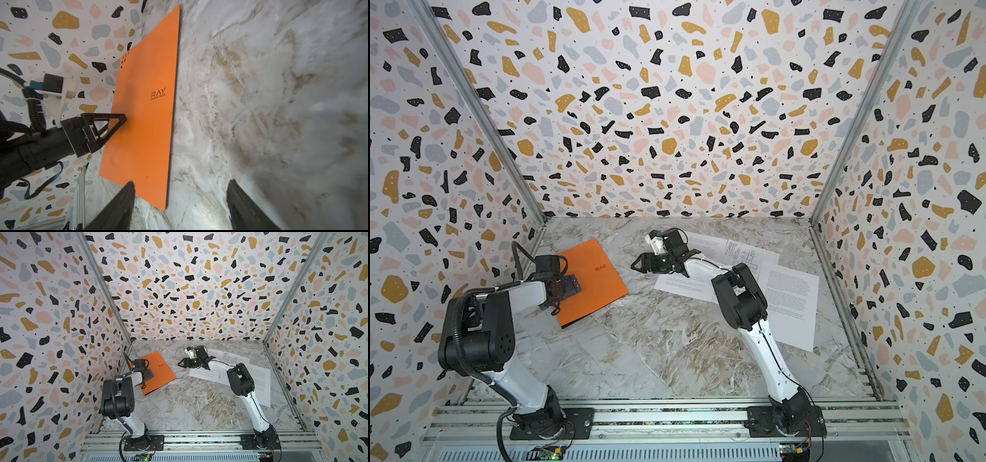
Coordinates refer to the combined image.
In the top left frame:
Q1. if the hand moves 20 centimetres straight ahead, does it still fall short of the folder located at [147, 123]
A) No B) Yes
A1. A

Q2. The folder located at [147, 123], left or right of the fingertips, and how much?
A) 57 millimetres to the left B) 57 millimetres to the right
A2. A

